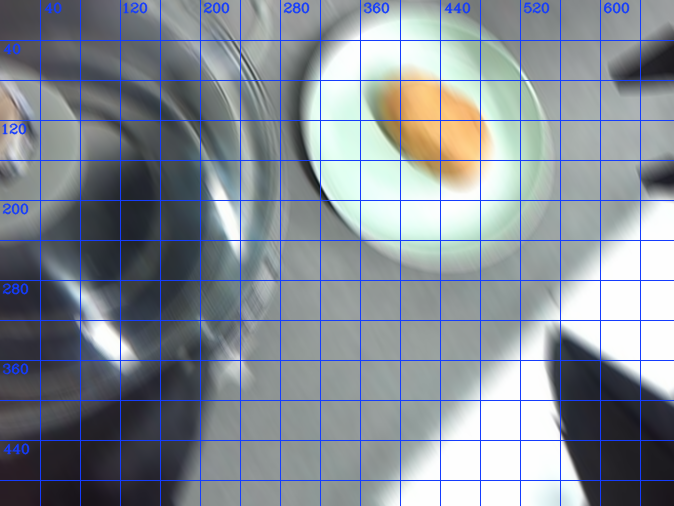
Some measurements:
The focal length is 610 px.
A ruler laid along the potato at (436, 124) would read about 4 inches.
